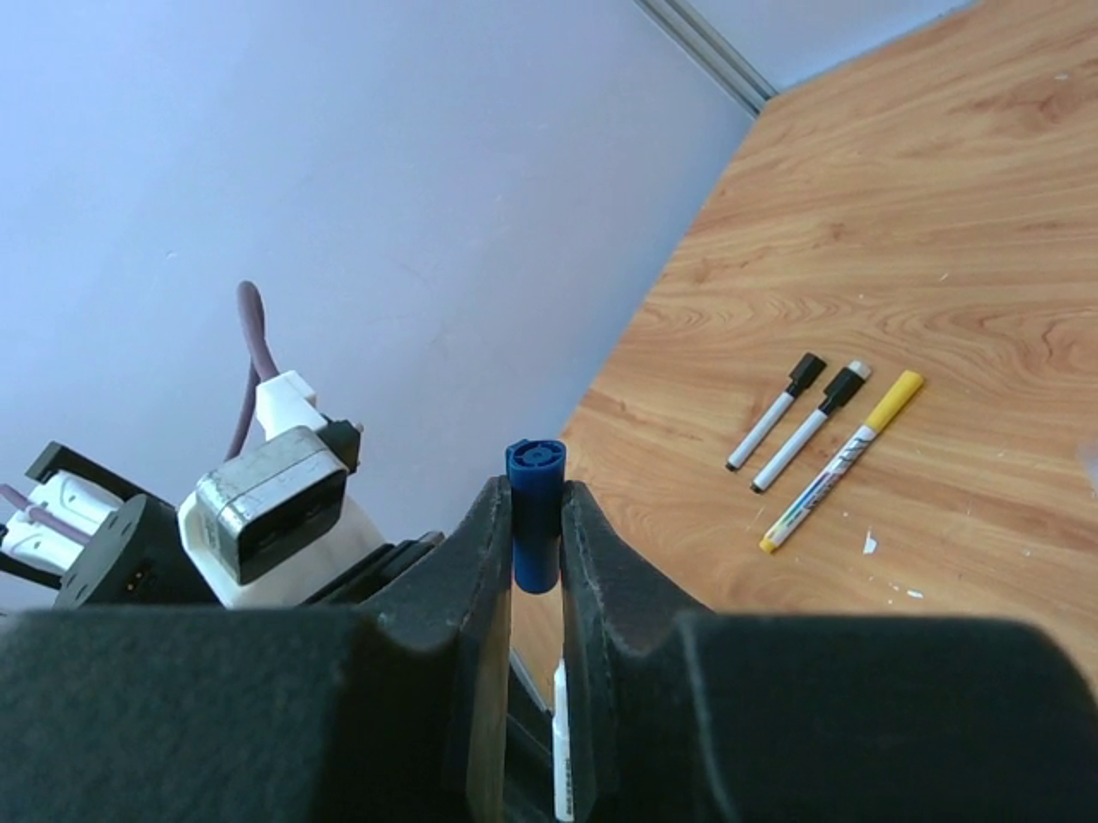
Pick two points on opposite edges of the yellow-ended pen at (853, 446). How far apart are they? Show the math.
Physical size ≈ 14.0 cm
Edge pixels: (765, 549), (917, 374)
Size in pixels = √((917 − 765)² + (549 − 374)²) = 232 px
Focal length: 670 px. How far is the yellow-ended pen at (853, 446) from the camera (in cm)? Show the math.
Depth = focal length × physical size / size in pixels = 670 × 14.0 / 232 = 40.4 cm
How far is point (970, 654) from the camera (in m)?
0.033
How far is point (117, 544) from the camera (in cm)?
25.6
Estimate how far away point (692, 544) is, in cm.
49.7
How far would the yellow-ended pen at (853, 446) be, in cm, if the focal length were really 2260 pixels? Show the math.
Depth = focal length × physical size / size in pixels = 2260 × 14.0 / 232 = 136.4 cm
